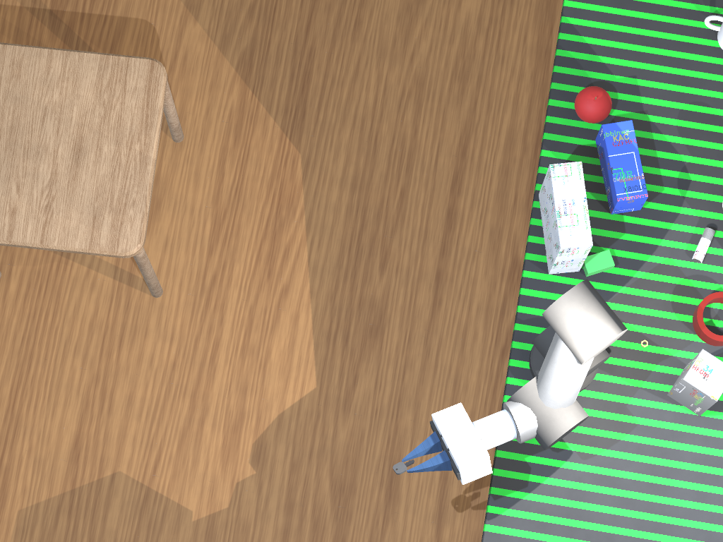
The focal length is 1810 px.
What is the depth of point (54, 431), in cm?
414.1
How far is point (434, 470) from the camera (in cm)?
320.3
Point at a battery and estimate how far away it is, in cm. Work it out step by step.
Location: (703, 245)
Edge pixels: (696, 262), (710, 229)
Apparent size = sqrt((710 - 696)**2 + (262 - 229)**2) = 36 px
Actual size ~ 7.3 cm
Distance = focal length * actual size / apparent size = 1810 * 7.3 / 36 = 367.0 cm
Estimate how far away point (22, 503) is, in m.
4.103
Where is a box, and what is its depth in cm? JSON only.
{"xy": [699, 383], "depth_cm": 335.8}
